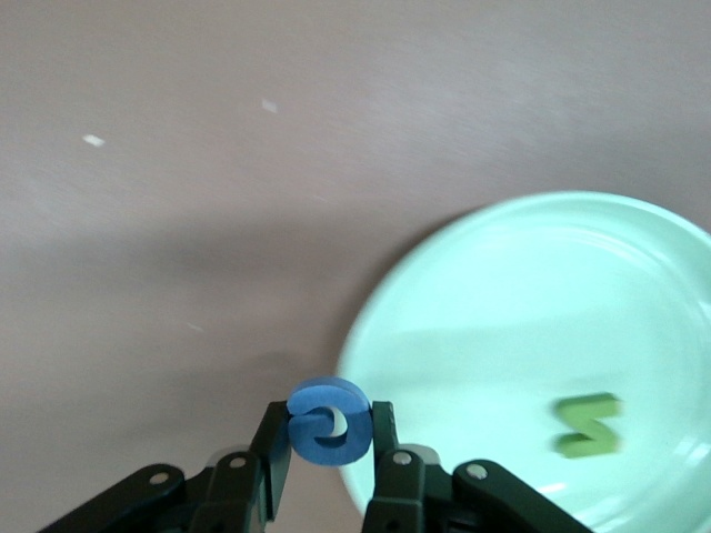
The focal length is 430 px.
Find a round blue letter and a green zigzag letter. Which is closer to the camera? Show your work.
Round blue letter: at (330, 420), depth: about 14.6 cm
Green zigzag letter: at (587, 425), depth: about 21.1 cm
Compare the depths: 14.6 < 21.1
Answer: round blue letter
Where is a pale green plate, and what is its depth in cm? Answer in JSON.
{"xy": [500, 322], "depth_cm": 20.7}
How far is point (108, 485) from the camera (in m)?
0.225
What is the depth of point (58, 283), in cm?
20.4
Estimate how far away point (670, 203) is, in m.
0.201
